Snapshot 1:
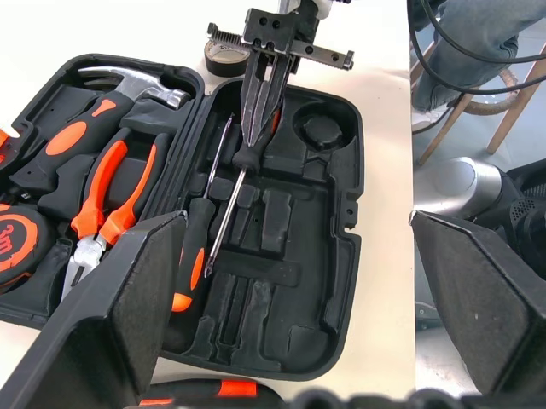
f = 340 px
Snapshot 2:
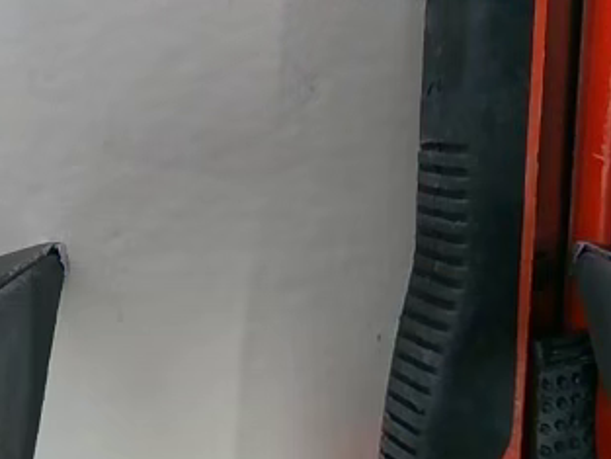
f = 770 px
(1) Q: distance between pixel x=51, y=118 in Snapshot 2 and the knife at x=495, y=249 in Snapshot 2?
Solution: Best guess: 0.059 m.
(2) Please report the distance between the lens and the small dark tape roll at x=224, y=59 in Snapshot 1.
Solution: The small dark tape roll at x=224, y=59 in Snapshot 1 sits about 0.321 m away.
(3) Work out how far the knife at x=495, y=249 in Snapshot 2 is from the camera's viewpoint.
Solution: It's roughly 0.096 m from the lens.
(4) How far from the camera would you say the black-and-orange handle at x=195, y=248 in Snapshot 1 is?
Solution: It's 0.224 m away.
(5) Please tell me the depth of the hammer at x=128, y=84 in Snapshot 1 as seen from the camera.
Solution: 0.285 m.
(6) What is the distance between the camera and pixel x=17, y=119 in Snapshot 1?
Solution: Around 0.251 m.
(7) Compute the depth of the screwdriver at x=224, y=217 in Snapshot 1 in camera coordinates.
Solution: It's roughly 0.237 m from the lens.
